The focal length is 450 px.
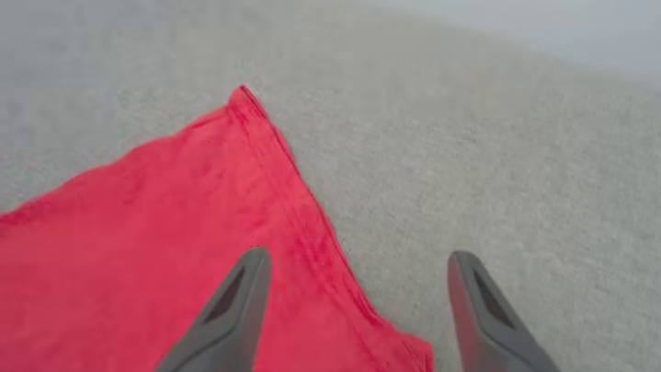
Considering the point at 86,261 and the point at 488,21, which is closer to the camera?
the point at 86,261

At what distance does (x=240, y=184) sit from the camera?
0.924 ft

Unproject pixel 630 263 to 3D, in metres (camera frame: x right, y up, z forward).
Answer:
(0.163, -0.042, 0.238)

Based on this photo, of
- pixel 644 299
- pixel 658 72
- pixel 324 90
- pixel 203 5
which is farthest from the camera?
pixel 658 72

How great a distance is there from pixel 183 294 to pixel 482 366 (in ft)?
0.642

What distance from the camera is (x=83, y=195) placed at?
0.288m

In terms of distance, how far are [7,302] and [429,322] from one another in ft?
0.741

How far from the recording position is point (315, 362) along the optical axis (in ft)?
0.725

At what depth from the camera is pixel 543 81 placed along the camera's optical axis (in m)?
0.323

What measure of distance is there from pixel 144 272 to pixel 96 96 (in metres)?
0.157

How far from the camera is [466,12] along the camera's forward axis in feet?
1.879

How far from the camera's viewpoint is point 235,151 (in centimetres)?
29.5

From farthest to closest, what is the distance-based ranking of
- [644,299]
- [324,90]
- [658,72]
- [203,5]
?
[658,72]
[203,5]
[324,90]
[644,299]

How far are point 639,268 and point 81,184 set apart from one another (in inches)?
13.10

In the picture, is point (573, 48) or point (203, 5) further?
point (573, 48)

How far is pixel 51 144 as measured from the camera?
31.9cm

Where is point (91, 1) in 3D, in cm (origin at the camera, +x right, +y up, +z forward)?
(-22.0, 17.0, 42.2)

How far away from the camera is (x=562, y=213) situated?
10.07 inches

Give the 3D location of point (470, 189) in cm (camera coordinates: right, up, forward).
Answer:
(8.3, -0.2, 26.8)

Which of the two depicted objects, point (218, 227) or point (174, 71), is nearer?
point (218, 227)

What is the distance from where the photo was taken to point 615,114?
0.301 meters

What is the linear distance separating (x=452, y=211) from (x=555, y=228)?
5.8 cm

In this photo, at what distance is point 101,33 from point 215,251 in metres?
0.245
